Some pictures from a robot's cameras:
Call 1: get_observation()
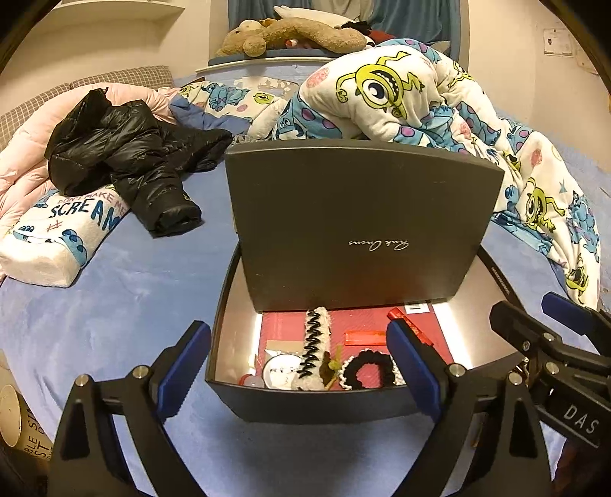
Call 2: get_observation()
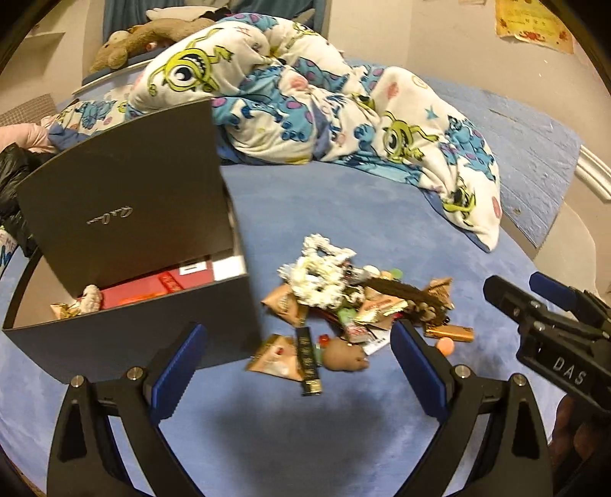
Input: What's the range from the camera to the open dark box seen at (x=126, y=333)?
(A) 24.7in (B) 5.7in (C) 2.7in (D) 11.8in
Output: (B) 5.7in
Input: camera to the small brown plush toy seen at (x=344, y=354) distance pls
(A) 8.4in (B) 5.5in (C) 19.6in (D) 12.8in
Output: (A) 8.4in
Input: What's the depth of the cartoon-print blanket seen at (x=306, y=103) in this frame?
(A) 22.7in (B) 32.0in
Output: (A) 22.7in
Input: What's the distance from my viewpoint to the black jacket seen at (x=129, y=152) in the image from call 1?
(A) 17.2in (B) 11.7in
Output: (A) 17.2in
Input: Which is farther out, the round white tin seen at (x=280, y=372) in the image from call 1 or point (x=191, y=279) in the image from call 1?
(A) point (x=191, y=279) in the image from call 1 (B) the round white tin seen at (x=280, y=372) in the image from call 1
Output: (A) point (x=191, y=279) in the image from call 1
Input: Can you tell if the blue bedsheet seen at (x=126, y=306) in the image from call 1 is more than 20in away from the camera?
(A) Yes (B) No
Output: (B) No
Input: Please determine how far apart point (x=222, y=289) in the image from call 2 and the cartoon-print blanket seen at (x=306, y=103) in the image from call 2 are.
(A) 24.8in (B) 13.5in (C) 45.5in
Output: (A) 24.8in
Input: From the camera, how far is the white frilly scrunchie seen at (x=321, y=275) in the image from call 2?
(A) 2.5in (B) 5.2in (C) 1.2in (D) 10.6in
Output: (D) 10.6in
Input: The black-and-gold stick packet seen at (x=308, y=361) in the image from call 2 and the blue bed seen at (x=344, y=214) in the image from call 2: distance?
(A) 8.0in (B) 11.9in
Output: (B) 11.9in
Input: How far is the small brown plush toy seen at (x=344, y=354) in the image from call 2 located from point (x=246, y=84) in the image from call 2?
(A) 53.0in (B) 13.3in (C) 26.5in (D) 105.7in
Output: (C) 26.5in
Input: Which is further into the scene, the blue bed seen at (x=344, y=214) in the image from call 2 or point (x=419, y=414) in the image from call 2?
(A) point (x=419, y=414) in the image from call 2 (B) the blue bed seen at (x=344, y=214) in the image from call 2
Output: (B) the blue bed seen at (x=344, y=214) in the image from call 2
